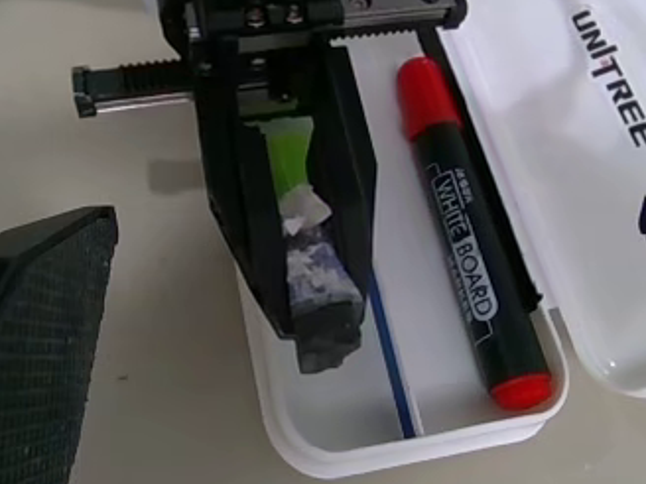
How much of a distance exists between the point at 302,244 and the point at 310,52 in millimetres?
53

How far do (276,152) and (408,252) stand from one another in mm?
59

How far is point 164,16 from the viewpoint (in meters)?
0.207

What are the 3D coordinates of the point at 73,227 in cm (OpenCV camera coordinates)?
(-2.9, -0.2, 9.2)

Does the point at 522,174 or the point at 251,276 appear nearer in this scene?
the point at 251,276

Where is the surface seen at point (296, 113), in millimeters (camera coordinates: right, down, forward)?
(-7, -36, 216)

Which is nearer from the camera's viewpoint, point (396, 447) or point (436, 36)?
point (396, 447)

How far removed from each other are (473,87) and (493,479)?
0.131 metres

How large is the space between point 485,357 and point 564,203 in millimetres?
57

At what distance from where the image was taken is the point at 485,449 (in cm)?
22.7

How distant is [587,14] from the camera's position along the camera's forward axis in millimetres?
247

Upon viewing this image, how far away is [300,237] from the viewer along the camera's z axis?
183 millimetres

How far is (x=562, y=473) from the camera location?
0.229m

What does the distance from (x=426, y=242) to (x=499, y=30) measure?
8.4cm

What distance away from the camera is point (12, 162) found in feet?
0.823

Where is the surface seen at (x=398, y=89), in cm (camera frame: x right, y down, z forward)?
(2.7, -5.5, 27.6)

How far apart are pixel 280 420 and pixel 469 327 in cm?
6.4

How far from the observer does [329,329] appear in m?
0.178

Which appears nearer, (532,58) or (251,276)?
(251,276)

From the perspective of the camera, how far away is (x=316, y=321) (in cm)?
17.6

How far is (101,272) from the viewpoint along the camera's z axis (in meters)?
0.099
